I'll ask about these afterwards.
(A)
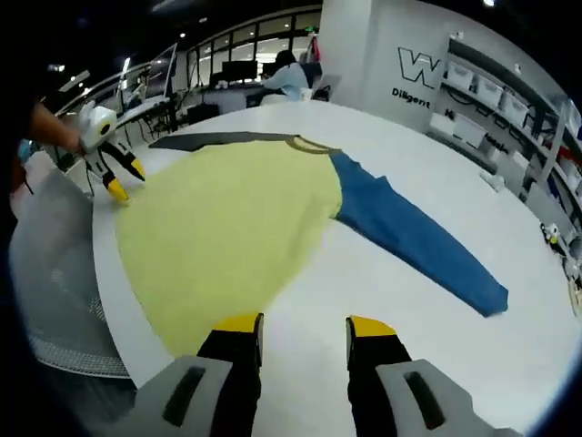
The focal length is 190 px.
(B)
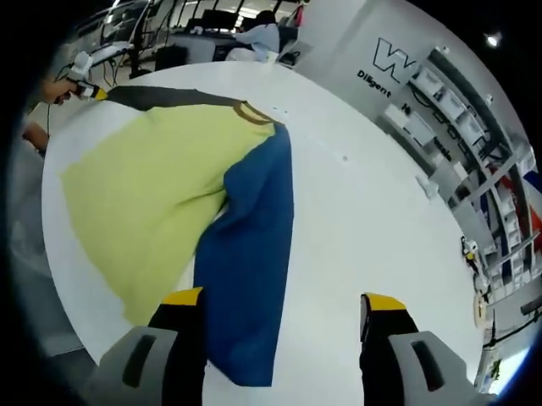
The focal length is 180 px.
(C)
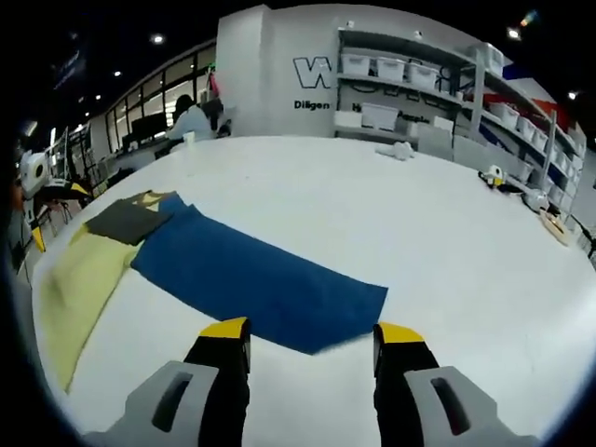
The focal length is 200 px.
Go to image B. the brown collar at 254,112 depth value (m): 0.4
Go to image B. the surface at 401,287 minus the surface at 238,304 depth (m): 0.1
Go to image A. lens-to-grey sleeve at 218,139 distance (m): 0.4
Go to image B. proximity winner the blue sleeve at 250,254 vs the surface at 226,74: blue sleeve at 250,254
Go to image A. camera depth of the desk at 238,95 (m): 1.8
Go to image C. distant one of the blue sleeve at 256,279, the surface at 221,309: blue sleeve at 256,279
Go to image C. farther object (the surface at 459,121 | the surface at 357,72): surface at 459,121
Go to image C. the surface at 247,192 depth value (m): 0.4
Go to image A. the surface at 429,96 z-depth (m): 1.6
